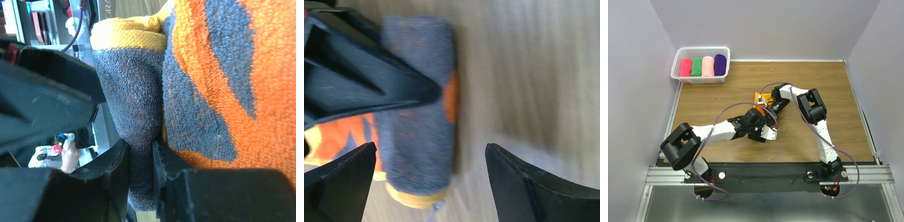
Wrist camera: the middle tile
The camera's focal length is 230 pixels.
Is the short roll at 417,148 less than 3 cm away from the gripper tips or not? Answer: Yes.
